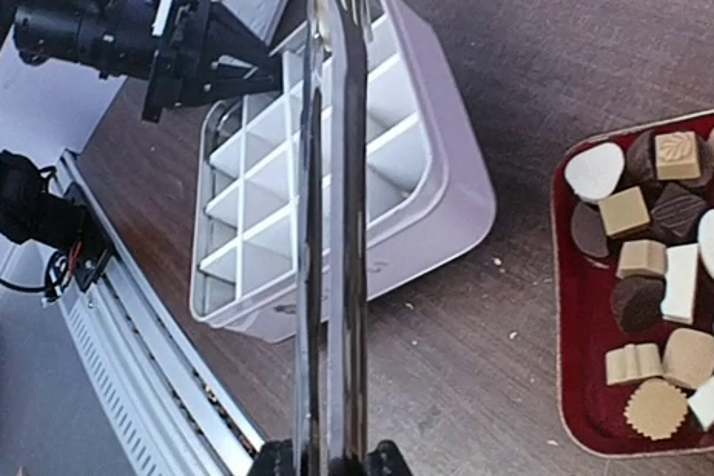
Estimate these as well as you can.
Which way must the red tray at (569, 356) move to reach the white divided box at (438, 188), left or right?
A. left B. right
A. left
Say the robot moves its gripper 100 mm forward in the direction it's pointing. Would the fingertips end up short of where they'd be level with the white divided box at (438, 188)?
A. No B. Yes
B. Yes
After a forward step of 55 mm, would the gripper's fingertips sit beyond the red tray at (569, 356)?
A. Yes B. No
B. No
